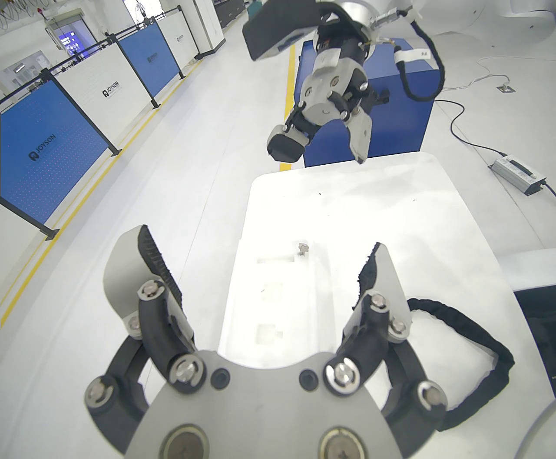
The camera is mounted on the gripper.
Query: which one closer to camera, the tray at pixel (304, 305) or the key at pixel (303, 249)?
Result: the tray
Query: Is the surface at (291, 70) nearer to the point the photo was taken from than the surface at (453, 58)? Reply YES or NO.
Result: NO
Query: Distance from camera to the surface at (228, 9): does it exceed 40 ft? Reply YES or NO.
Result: NO
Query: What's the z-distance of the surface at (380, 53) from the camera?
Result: 2.2 ft
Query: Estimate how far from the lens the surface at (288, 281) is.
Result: 1.6 ft
